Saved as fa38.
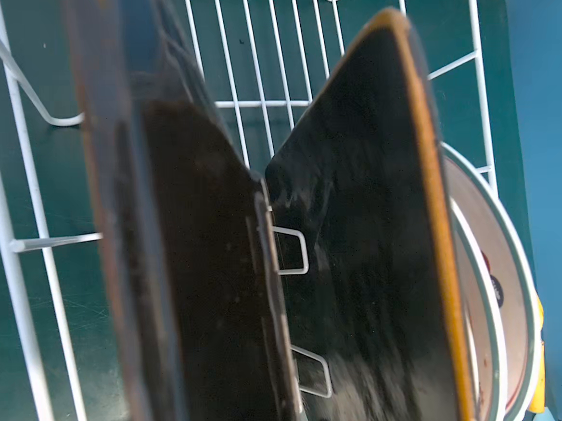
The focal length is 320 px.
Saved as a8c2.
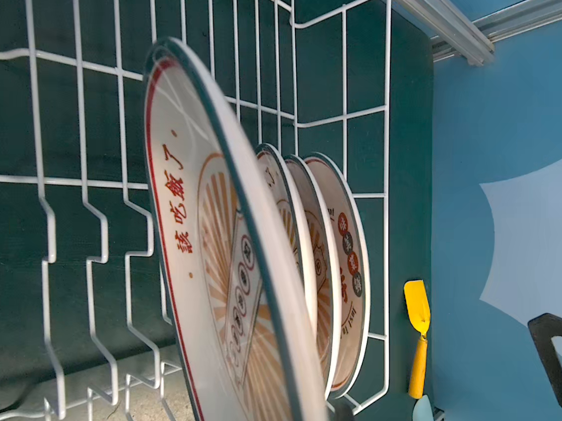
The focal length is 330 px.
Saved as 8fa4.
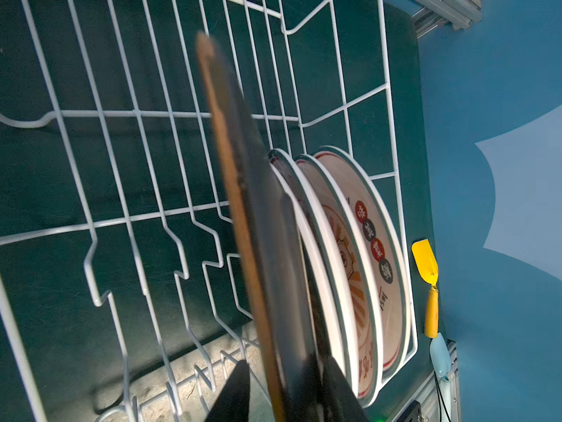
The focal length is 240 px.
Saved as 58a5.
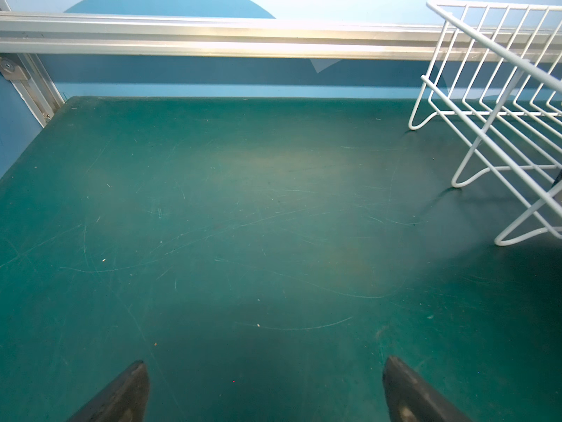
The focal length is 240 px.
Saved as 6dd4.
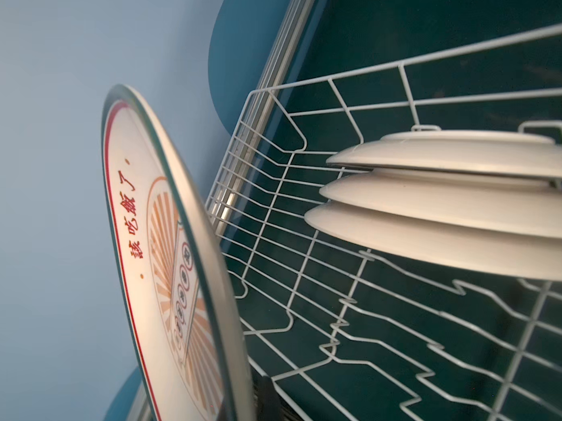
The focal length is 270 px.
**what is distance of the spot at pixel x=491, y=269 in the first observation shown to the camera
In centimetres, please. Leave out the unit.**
16.2

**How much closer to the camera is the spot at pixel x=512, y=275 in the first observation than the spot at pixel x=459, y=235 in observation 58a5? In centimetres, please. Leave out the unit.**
7.5

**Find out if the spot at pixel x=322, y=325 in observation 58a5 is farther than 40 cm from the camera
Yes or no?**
no

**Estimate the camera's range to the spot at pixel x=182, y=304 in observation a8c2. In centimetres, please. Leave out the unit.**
19.7

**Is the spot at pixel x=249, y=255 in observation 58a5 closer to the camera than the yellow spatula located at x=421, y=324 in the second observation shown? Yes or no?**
yes

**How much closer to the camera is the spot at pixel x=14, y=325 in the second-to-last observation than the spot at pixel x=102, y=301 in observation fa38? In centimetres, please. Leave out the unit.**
7.0

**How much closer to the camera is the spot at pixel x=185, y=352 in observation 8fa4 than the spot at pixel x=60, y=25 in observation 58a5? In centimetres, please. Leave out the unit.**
3.6

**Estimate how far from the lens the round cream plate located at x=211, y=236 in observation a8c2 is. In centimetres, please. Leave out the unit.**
17.2

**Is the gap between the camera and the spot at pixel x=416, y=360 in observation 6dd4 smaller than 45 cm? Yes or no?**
yes

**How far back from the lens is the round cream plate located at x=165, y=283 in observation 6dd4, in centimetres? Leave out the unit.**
15.3

